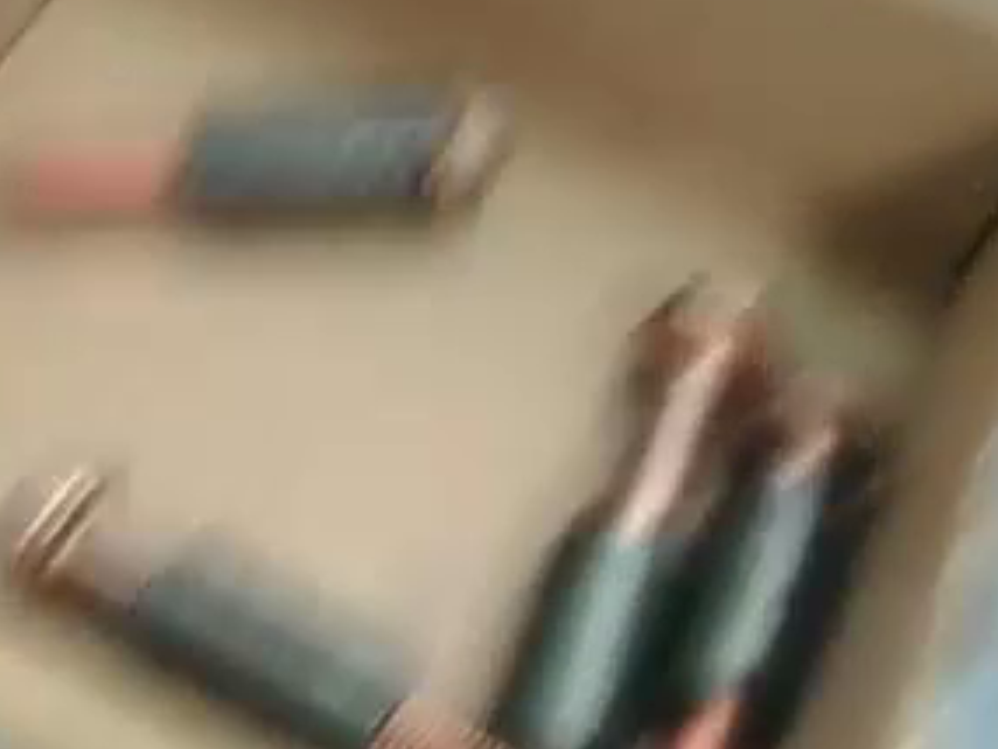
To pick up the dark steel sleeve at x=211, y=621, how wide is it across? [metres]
0.015

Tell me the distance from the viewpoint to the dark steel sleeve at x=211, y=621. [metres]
0.197

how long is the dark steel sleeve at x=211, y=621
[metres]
0.035

